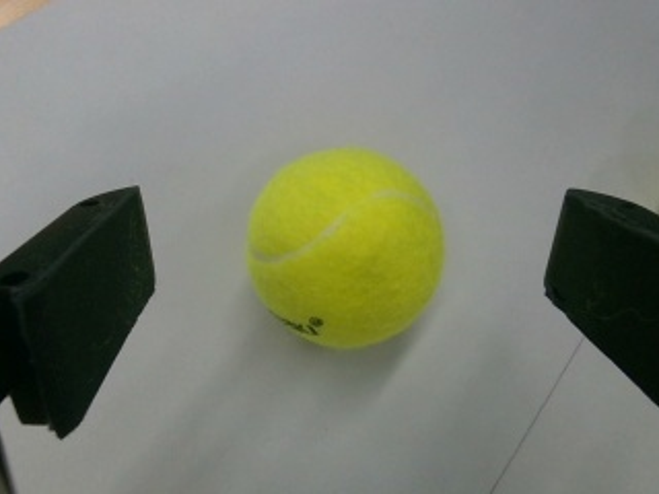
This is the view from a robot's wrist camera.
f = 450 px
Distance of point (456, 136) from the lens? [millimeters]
That's 219 mm.
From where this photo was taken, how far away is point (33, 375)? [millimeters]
Roughly 63 mm.
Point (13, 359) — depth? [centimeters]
6.2 cm from the camera.
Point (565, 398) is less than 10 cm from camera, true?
No
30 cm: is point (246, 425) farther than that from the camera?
No
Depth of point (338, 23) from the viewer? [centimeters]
Maybe 24.2 cm.
